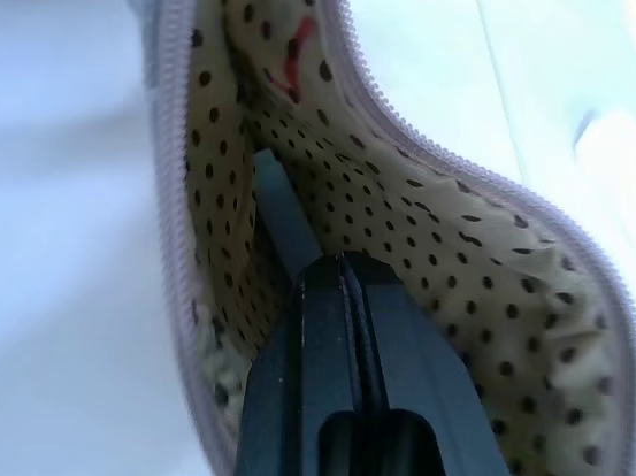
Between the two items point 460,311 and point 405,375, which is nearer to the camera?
point 405,375

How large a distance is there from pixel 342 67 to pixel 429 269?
5.3cm

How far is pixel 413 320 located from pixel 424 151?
29 mm

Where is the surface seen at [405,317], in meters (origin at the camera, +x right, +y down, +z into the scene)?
(0.014, 0.012, 0.070)

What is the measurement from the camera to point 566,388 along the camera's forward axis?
80 mm

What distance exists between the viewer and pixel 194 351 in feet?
0.25

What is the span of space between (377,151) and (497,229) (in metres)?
0.03

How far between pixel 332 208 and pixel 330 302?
0.183 feet

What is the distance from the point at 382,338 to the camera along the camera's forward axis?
0.07 meters

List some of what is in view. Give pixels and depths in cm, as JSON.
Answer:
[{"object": "grey marker", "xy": [283, 213], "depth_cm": 13.0}]

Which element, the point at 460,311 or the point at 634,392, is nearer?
the point at 634,392

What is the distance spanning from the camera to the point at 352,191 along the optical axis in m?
0.11

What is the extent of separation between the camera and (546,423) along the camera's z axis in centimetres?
8.2

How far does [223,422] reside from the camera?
0.251ft

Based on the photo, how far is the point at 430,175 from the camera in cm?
8.0

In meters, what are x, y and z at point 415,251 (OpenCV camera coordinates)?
(0.023, 0.003, 0.105)

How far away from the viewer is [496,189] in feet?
0.25
